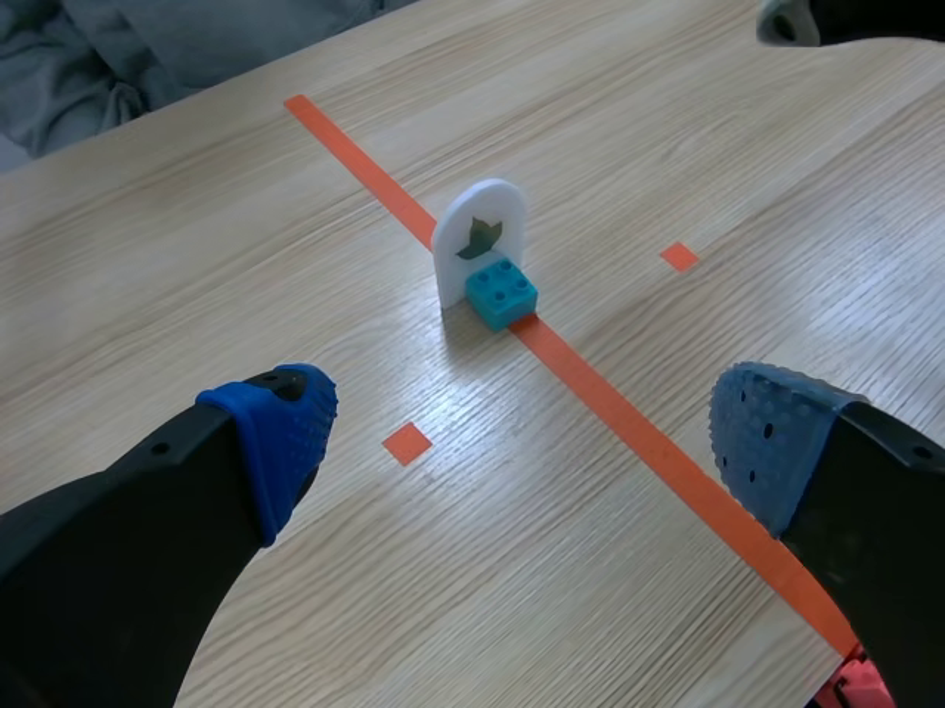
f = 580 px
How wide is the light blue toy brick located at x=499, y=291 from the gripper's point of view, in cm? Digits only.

3.5

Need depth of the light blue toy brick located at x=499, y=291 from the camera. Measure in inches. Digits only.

13.5

